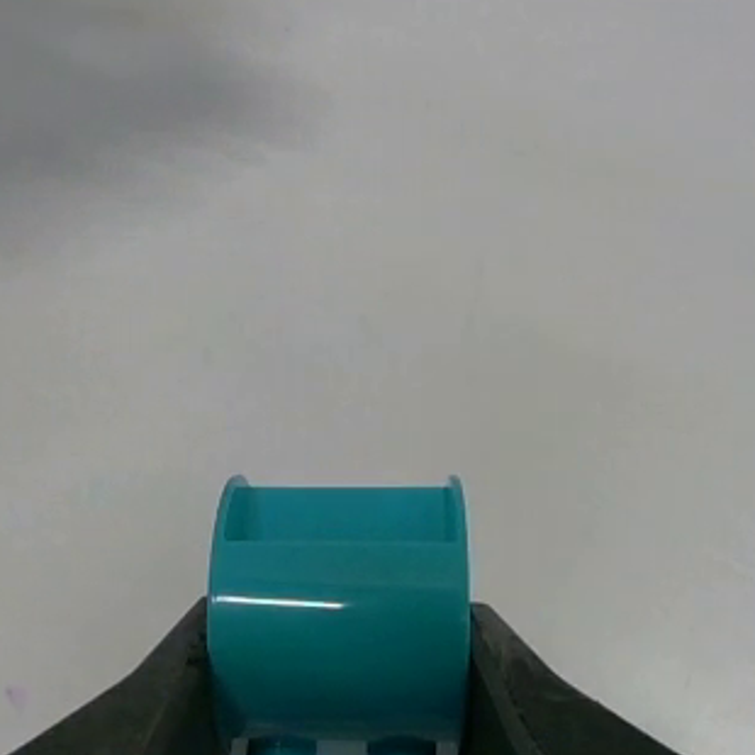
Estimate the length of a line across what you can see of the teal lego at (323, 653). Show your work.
Actual span ~ 3.2 cm
Endpoints: (210, 652), (468, 655)
Span in pixels = sqrt((468 - 210)**2 + (655 - 652)**2) = 258 px
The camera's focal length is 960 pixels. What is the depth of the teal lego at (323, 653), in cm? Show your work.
Distance from the camera = focal length * actual span / span in pixels = 960 * 3.2 / 258 = 11.9 cm
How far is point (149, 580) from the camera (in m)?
0.29
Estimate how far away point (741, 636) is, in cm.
24.8
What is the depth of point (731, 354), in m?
0.27
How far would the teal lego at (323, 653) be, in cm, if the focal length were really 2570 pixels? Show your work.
Distance from the camera = focal length * actual span / span in pixels = 2570 * 3.2 / 258 = 31.9 cm
